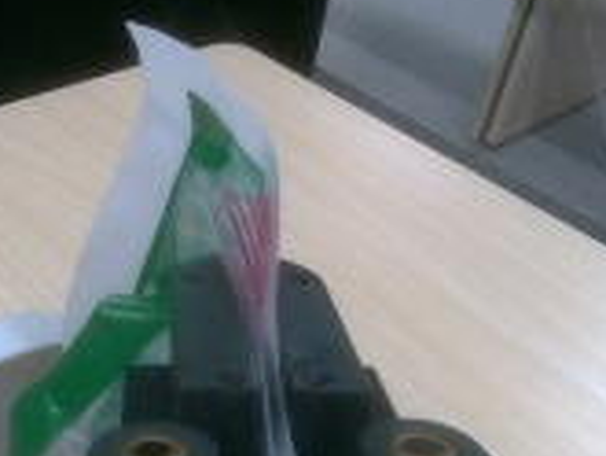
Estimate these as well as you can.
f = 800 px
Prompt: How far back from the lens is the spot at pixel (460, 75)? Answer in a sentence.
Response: That's 2.24 m.

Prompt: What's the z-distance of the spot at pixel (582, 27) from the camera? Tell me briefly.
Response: 1.85 m from the camera.

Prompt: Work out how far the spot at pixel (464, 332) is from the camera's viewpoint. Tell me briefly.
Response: About 0.43 m from the camera.

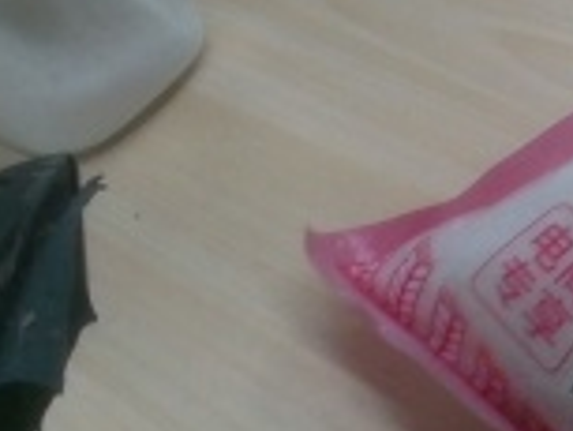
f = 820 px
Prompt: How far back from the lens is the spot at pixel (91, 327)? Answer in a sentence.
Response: That's 0.20 m.

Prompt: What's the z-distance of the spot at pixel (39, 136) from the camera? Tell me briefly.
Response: 0.23 m from the camera.

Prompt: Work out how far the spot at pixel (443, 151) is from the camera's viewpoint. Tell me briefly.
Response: About 0.22 m from the camera.

